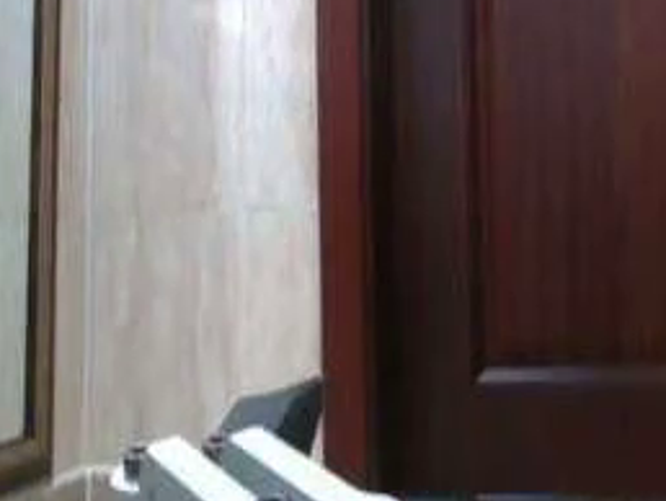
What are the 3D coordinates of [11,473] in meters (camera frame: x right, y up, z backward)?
(-0.384, -0.200, -1.147)

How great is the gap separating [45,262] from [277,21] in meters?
0.388

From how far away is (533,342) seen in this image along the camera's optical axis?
1.178 metres

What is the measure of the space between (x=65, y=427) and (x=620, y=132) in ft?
2.721

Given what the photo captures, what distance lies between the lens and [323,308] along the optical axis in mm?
1166

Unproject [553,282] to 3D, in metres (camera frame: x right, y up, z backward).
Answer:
(0.314, -0.035, -1.168)

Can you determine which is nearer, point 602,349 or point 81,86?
point 602,349

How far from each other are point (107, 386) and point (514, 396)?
1.908 ft

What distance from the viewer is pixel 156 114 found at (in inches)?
50.31

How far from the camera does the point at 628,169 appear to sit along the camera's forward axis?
3.706 ft

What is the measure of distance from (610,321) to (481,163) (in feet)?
0.813

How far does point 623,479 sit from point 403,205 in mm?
422

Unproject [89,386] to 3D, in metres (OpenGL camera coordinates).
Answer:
(-0.337, -0.140, -1.304)

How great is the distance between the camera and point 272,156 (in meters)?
1.216

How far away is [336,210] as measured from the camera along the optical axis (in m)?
1.159

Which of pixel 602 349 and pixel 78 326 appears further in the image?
pixel 78 326

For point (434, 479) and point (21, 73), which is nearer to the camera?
point (434, 479)

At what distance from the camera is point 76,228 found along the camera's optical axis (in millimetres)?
1292

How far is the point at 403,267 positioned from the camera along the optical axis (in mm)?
1236

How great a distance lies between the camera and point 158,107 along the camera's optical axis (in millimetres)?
1277

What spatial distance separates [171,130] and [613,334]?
2.192ft
